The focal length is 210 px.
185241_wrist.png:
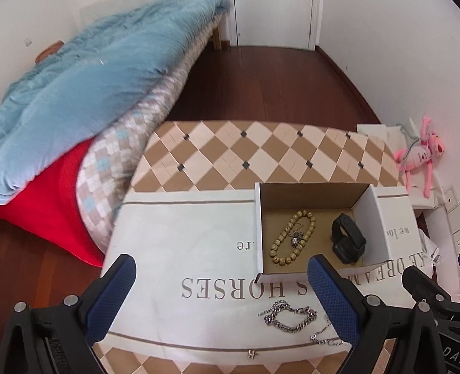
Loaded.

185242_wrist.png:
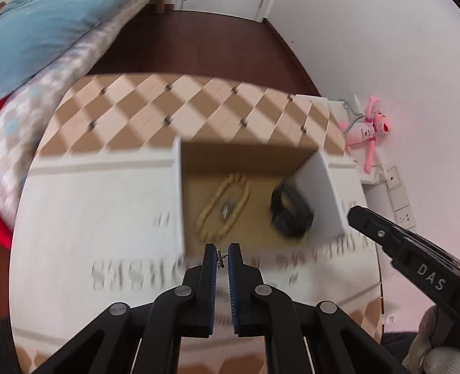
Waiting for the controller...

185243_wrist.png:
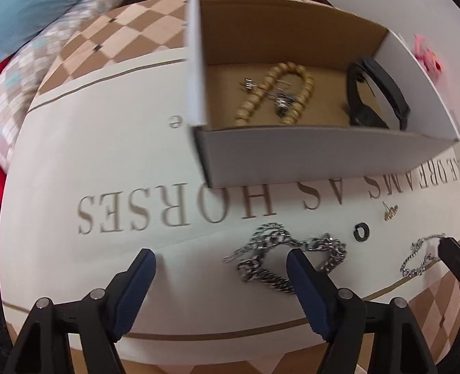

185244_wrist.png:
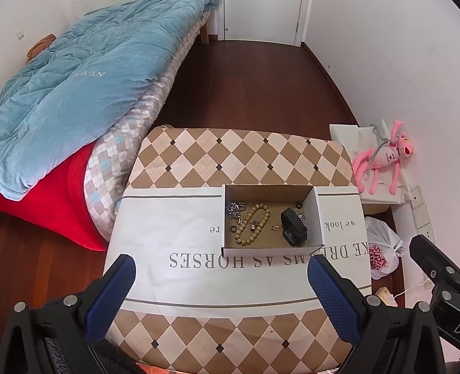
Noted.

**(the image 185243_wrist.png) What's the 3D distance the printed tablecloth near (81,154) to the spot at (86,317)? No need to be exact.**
138 mm

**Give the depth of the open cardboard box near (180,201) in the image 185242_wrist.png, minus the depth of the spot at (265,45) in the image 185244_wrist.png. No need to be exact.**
-1716 mm

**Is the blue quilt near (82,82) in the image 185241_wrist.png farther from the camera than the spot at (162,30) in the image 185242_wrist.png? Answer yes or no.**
no

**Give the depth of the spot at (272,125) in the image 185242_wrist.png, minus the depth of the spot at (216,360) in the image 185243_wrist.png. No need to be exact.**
247 mm

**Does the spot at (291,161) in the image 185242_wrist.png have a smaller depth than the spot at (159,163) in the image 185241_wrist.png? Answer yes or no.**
yes

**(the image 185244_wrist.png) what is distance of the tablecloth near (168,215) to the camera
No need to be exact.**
426 mm

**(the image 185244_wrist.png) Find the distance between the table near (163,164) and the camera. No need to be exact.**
492 mm

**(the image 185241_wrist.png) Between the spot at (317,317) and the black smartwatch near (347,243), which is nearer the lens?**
the spot at (317,317)

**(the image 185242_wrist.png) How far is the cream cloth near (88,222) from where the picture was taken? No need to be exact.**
206 mm

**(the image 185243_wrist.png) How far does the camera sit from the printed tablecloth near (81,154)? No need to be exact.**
142 mm

